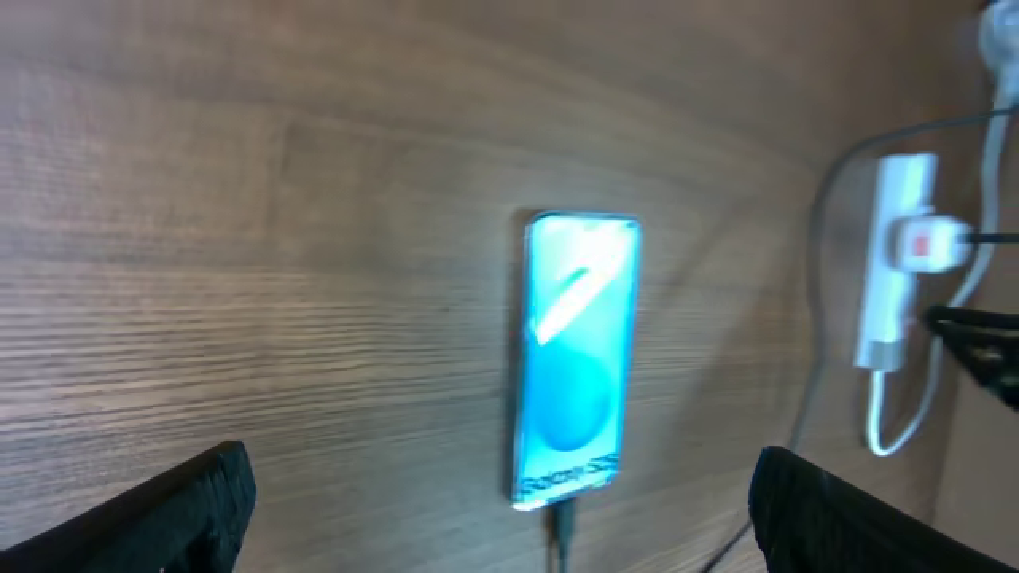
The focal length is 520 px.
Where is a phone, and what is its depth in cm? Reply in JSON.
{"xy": [581, 245], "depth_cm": 24.7}
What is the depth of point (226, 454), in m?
0.087
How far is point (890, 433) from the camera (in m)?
0.592
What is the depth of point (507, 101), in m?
0.222
